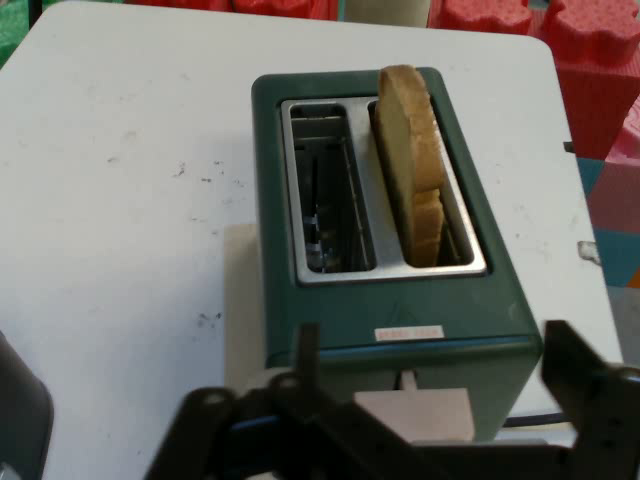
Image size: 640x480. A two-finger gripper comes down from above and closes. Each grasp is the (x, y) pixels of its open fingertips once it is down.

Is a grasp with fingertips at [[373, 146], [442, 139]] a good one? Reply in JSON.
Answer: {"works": true}

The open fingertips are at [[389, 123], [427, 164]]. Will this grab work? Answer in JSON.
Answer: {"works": false, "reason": "too_narrow"}

